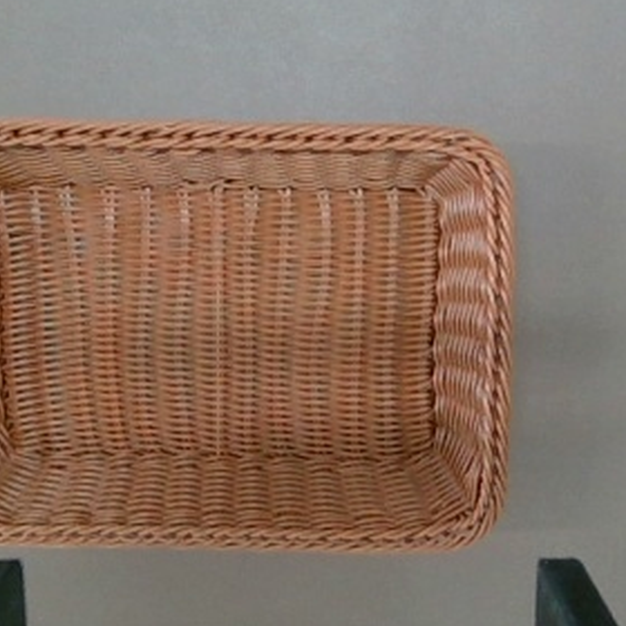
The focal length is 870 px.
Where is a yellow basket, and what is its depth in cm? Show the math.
Location: (184, 332)
Endpoints: (198, 547), (203, 122)
Span in the image = sqrt((203 - 198)^2 + (547 - 122)^2) = 425 px
Physical span: about 23.8 cm
Distance from the camera = focal length * physical span / span in the image = 870 * 23.8 / 425 = 48.7 cm
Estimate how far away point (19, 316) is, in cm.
53.7
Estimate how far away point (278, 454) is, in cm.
54.6
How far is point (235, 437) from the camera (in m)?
0.55
